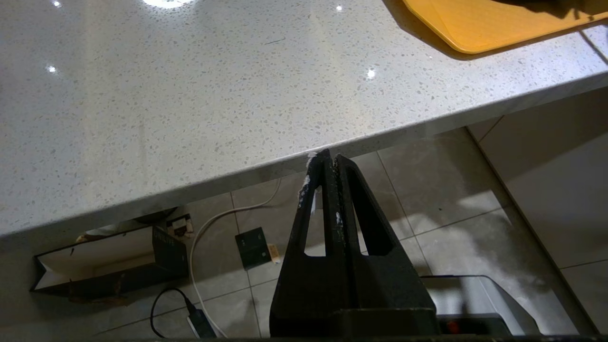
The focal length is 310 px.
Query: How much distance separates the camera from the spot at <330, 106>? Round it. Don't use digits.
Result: Thirty-two centimetres
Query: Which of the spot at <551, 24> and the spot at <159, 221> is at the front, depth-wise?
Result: The spot at <551, 24>
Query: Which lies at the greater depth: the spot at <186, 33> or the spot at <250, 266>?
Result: The spot at <250, 266>
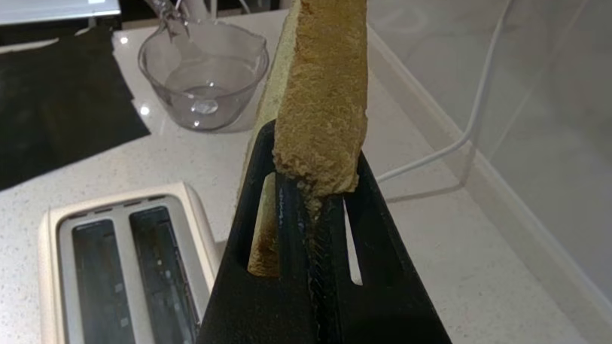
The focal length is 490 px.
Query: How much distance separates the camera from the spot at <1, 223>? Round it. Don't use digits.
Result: Fifty-two centimetres
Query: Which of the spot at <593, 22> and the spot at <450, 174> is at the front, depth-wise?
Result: The spot at <593, 22>
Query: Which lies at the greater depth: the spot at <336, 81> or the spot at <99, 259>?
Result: The spot at <99, 259>
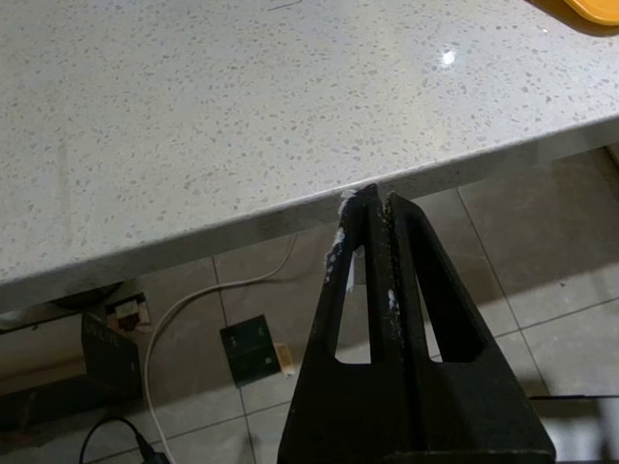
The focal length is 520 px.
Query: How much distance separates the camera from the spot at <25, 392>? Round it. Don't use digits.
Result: Ninety centimetres
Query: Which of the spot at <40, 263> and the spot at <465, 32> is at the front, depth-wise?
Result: The spot at <40, 263>
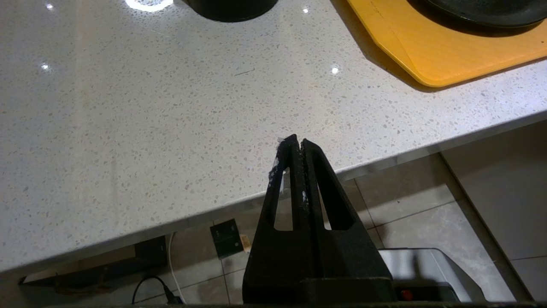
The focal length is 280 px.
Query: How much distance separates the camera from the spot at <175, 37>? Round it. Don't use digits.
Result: Thirty-six centimetres
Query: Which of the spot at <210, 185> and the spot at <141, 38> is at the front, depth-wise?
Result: The spot at <210, 185>
